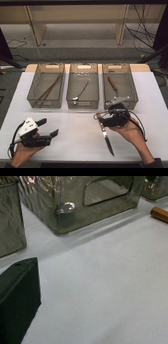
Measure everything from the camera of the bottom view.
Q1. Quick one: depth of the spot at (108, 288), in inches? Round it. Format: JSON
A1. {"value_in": 8}

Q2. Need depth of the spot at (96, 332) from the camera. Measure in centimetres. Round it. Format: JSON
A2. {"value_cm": 16}

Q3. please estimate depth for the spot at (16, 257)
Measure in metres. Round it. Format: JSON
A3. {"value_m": 0.22}

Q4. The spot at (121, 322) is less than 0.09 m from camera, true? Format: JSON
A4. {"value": false}

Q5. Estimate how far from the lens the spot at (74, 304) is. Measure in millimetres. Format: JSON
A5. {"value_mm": 180}

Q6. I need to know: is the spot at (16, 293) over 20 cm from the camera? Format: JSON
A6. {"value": false}

